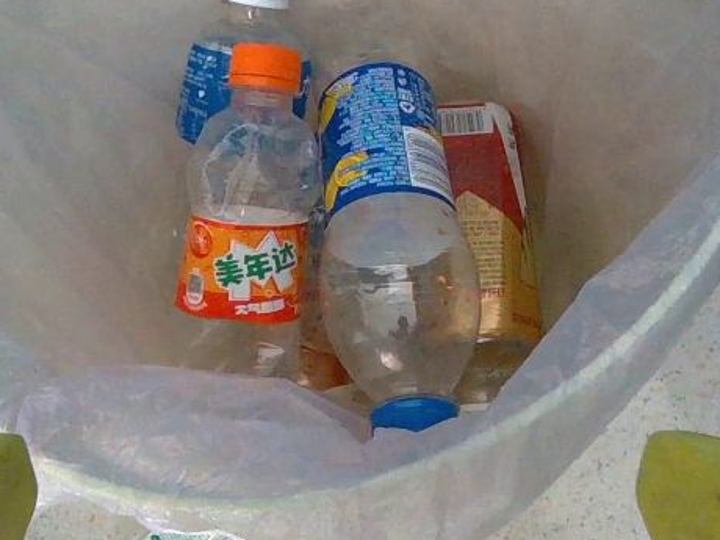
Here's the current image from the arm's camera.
The thin plastic liner at [698, 246] is how far from the camera? Answer: 4.8 in
Along the viewing direction, how far away is pixel [219, 230]? Answer: 9.7 in
Please tell me the depth of pixel [378, 265] as seen from the camera. Answer: 9.4 in
How far into the scene is pixel [260, 94], counting from the camera? Answer: 9.8 in
Distance from camera: which is greater, pixel [686, 511] or pixel [174, 24]? Answer: pixel [174, 24]
Say whether pixel [645, 365] is located less than 2.6 in from the camera that shot this. Answer: no
How far back from the lens is pixel [695, 299]? Answer: 4.8 in
The thin plastic liner at [698, 246] and pixel [174, 24]: distance? Answer: 10.0 in
